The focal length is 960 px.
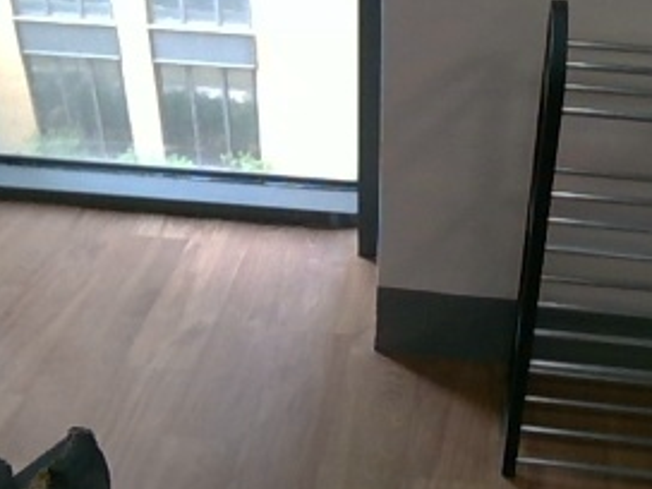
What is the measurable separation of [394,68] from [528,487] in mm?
469

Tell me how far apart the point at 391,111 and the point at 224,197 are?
1.812 ft

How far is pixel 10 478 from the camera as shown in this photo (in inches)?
3.59

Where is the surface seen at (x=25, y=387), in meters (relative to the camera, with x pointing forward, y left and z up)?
(1.221, 0.373, -0.178)

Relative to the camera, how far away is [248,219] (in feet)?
4.980

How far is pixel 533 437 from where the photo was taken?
1.074m

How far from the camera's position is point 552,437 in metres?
1.069

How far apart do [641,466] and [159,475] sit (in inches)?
20.85

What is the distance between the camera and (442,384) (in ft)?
3.800

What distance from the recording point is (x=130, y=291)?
137.8 cm

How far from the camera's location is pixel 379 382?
116.9 cm

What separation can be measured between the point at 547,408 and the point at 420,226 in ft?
0.863

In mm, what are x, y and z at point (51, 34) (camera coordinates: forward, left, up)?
(1560, 432, 332)

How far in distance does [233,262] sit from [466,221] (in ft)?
1.460

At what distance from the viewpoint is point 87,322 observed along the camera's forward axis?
1324mm

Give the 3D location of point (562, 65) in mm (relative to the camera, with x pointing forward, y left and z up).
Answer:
(812, -204, 153)

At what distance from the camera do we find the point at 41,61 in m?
1.590
